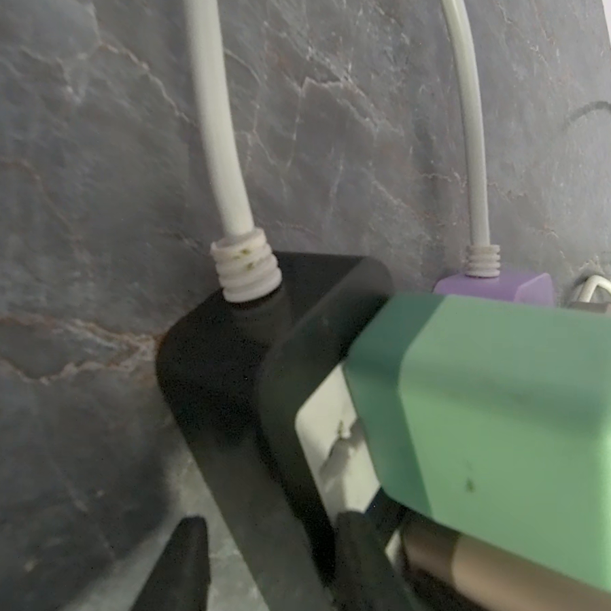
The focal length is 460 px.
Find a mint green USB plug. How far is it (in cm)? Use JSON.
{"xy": [499, 395], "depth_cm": 7.2}
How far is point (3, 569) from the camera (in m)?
0.081
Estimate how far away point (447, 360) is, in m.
0.080
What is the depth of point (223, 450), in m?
0.094
